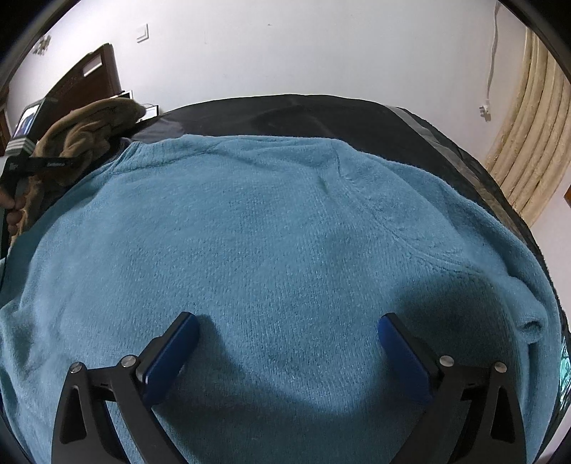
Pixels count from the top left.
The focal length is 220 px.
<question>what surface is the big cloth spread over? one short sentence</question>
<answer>It's spread over a black, flat surface that looks like a tabletop.</answer>
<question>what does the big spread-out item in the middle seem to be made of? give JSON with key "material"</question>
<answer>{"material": "soft fabric, looks like fleece"}</answer>
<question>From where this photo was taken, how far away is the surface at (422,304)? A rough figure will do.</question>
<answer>11 cm</answer>
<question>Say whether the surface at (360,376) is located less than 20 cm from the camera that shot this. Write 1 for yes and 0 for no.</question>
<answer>1</answer>
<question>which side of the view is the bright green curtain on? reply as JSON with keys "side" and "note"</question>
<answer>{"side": "right", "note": "the curtain is beige, not bright green"}</answer>
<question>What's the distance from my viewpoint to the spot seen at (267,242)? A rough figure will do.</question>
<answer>13 cm</answer>
